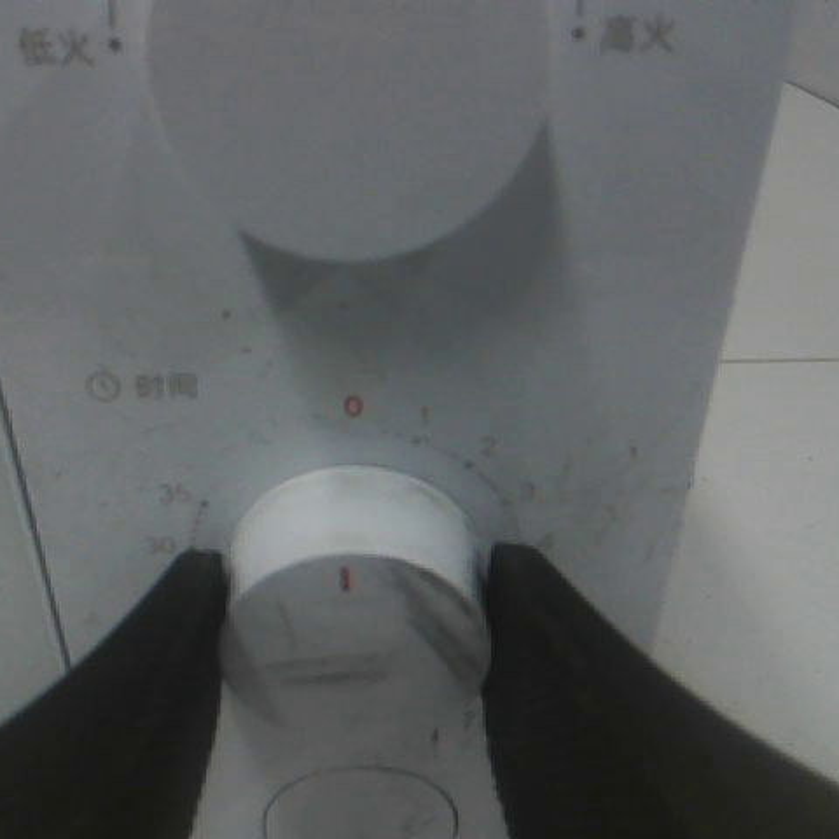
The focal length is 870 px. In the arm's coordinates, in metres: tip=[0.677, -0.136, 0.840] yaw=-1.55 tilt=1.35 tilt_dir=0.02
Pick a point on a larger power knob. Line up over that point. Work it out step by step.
Larger power knob: at (350, 105)
Going straight down, the gripper lands at: (350, 612)
Error right in the picture: about -0.002 m
Error up in the picture: about -0.003 m
Picture right, in the arm's axes = (cos(yaw), sin(yaw)) = (cos(-1.55), sin(-1.55)) = (0.021, -1.000)
Picture up, in the arm's axes = (-sin(yaw), cos(yaw)) = (1.000, 0.021)
Move = error right * picture right + error up * picture up = -0.002 * (0.021, -1.000) + (-0.003) * (1.000, 0.021) = (-0.003, 0.002) m
Target = tip + move = (0.677, -0.136) + (-0.003, 0.002) = (0.674, -0.134) m
Distance to move = sqrt((-0.003)^2 + 0.002^2) = 0.004 m
Already lined up (within 0.02 m)? 0.004 < 0.02, so yes
